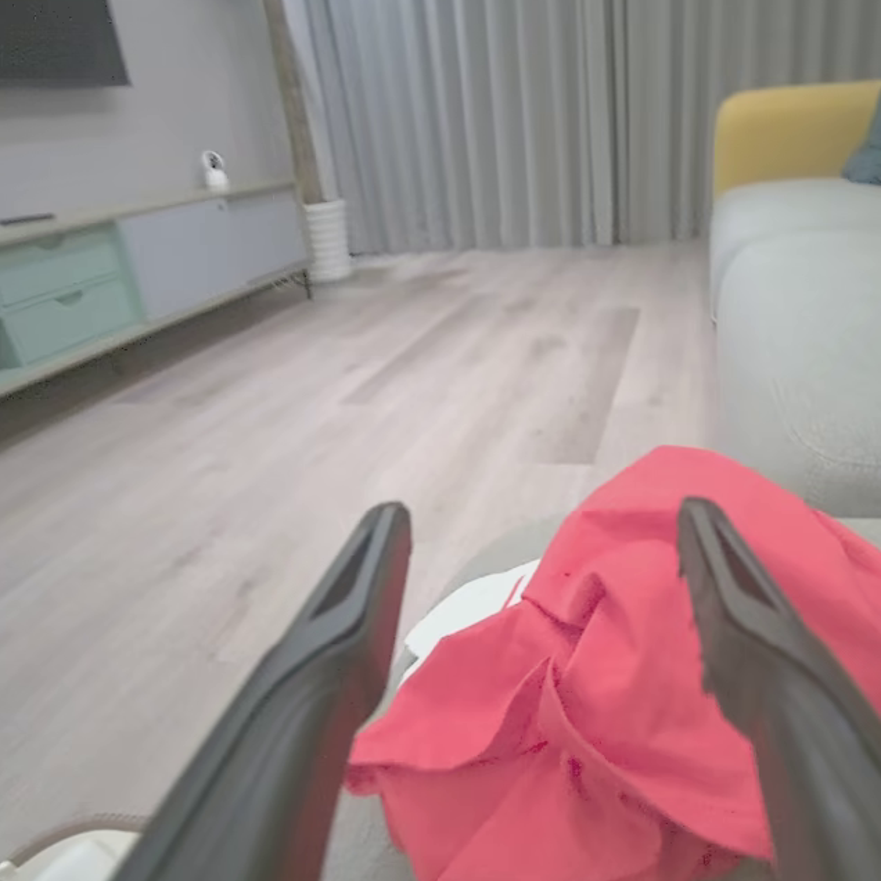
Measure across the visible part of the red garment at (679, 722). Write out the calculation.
Actual span ≈ 17.9 cm
Edges: (637, 463), (705, 877)
Apparent span = sqrt((705 - 637)^2 + (877 - 463)^2) = 420 px
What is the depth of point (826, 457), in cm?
61.2
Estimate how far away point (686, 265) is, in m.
3.003
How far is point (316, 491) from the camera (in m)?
1.345
